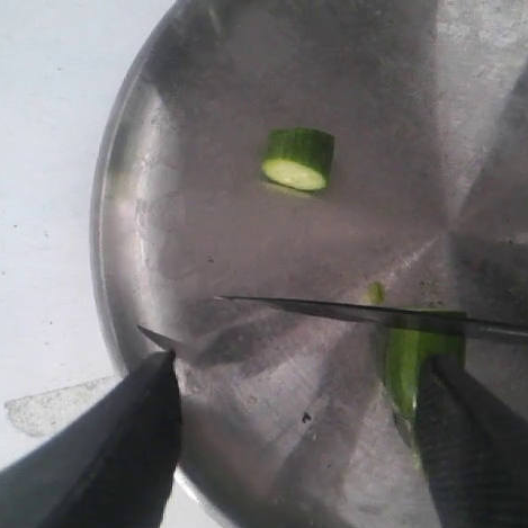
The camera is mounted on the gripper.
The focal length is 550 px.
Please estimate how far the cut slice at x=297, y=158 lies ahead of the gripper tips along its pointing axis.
It's 0.065 m.

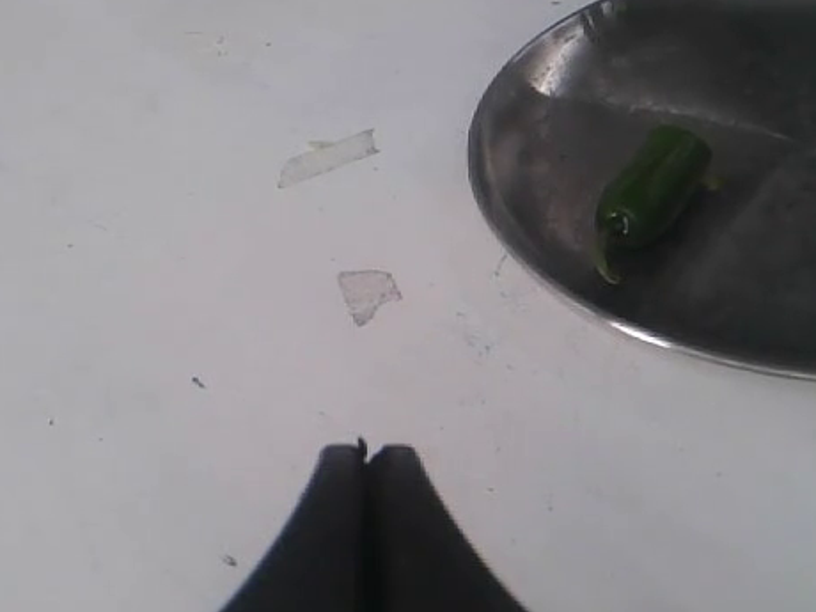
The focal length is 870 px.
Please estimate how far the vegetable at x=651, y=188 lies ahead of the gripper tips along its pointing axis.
It's 0.196 m.

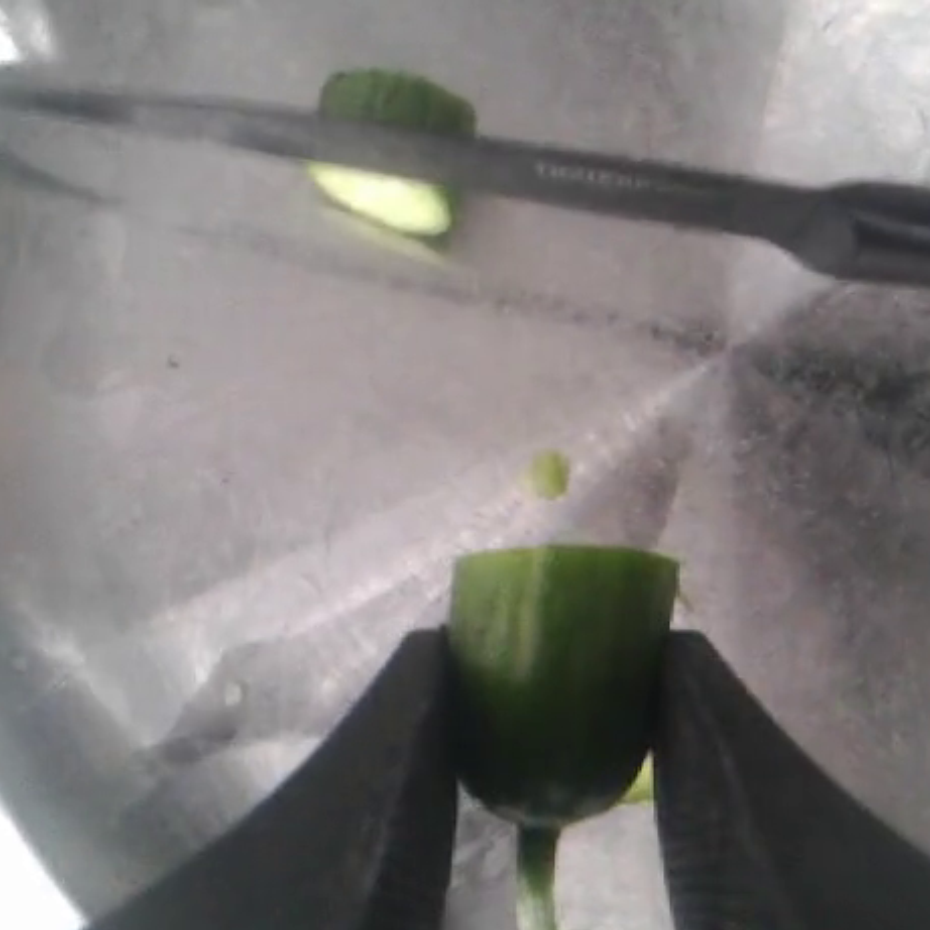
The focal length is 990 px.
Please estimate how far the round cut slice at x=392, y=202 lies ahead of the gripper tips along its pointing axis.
It's 0.045 m.

